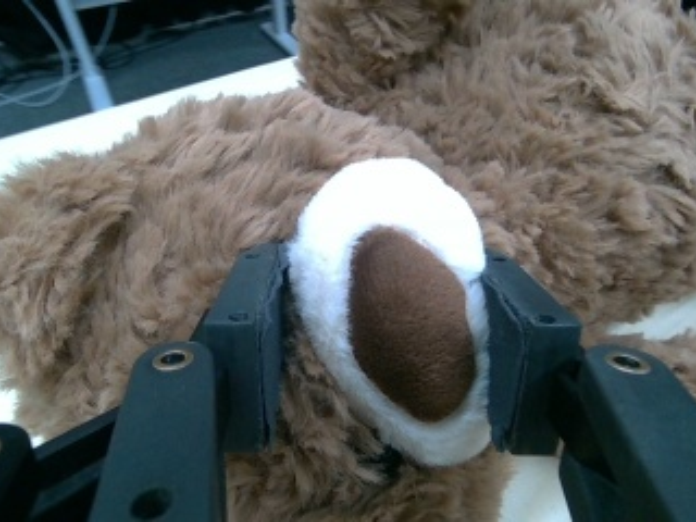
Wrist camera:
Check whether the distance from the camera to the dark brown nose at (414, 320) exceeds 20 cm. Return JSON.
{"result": false}
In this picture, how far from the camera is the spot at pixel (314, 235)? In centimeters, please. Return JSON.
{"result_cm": 10}
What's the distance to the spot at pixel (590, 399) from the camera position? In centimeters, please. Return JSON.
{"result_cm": 6}
